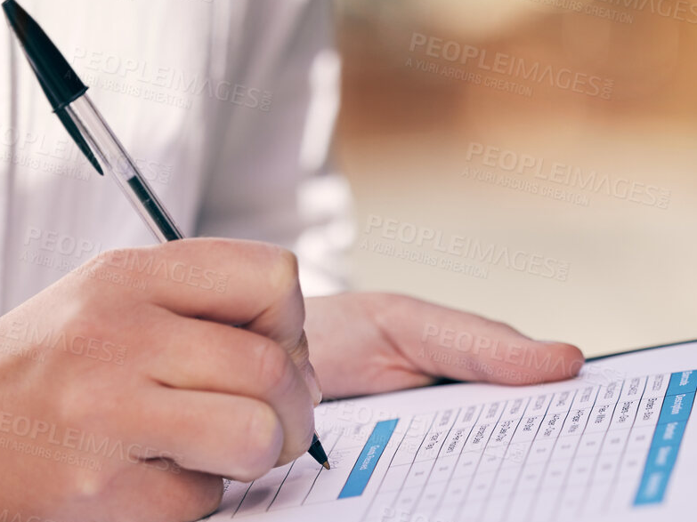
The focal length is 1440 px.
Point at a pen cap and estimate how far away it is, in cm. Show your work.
Location: (44, 59)
Opposite edges: (7, 0), (73, 136)
Apparent span = sqrt((73 - 7)**2 + (136 - 0)**2) = 151 px
Real span ~ 4.2 cm
Depth = focal length * real span / apparent span = 1440 * 4.2 / 151 = 40.1 cm
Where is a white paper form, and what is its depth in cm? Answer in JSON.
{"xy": [585, 469], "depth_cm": 37.8}
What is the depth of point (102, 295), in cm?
37.1
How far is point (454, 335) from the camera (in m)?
0.481
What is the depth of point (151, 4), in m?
0.523
